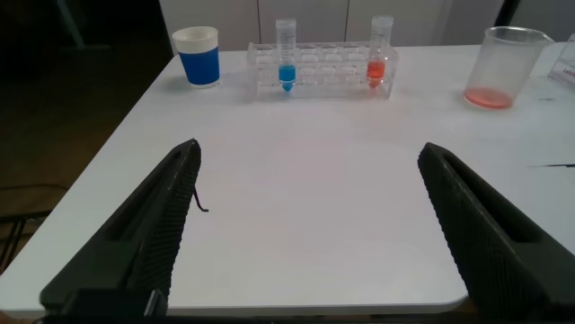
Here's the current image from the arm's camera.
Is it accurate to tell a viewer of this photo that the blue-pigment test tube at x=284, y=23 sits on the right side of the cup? yes
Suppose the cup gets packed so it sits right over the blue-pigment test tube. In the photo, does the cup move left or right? right
